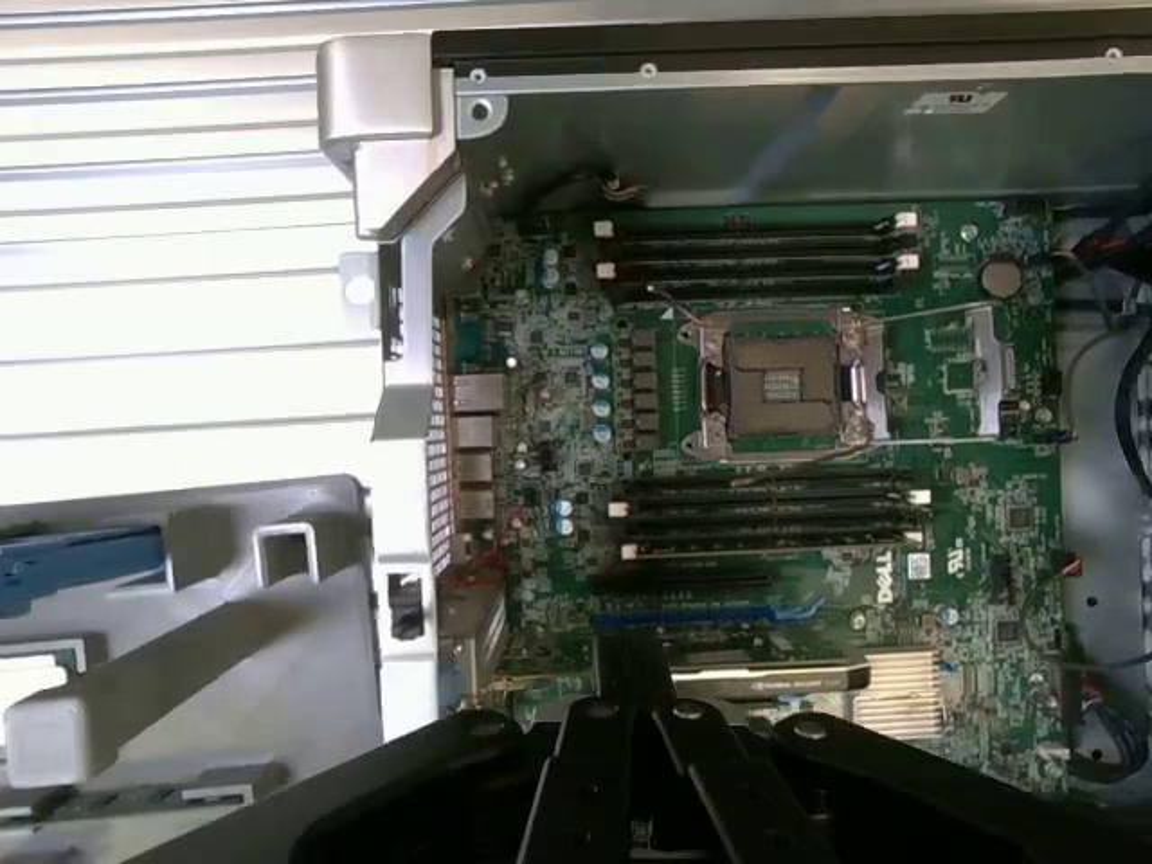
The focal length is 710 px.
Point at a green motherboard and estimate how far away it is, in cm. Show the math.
Position in the image: (774, 445)
Edges: (494, 502), (1059, 495)
Size in the image = √((1059 - 494)² + (502 - 495)²) = 565 px
Physical size ≈ 28.9 cm
Depth = focal length × physical size / size in the image = 710 × 28.9 / 565 = 36.3 cm
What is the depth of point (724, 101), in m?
0.222
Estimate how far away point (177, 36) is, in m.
0.373
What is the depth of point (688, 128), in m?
0.250
